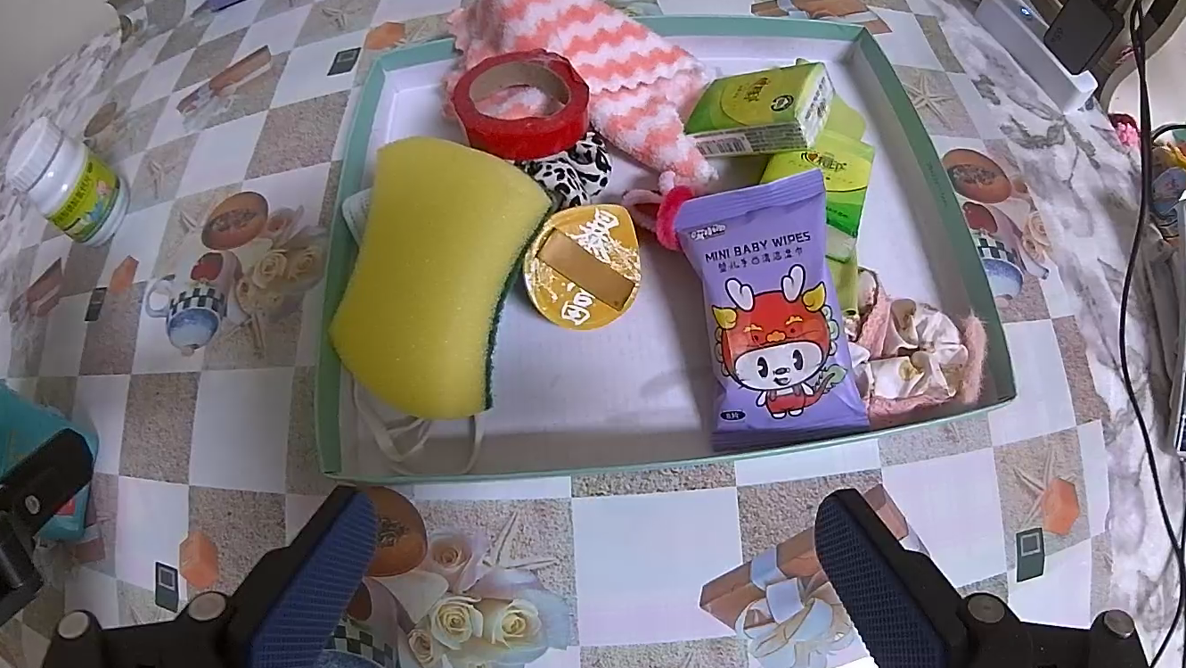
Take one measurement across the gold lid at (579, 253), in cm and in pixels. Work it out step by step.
True span ≈ 5.0 cm
Opposite edges: (570, 207), (594, 329)
Span in pixels = √((594 − 570)² + (329 − 207)²) = 124 px
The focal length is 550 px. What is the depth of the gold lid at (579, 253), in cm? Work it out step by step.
Depth = focal length × true span ÷ span in pixels = 550 × 5.0 ÷ 124 = 22.2 cm
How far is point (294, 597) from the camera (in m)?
0.072
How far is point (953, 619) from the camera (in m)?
0.061
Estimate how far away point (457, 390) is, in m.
0.184
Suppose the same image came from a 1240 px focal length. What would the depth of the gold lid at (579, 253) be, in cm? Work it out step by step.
Depth = focal length × true span ÷ span in pixels = 1240 × 5.0 ÷ 124 = 50.0 cm
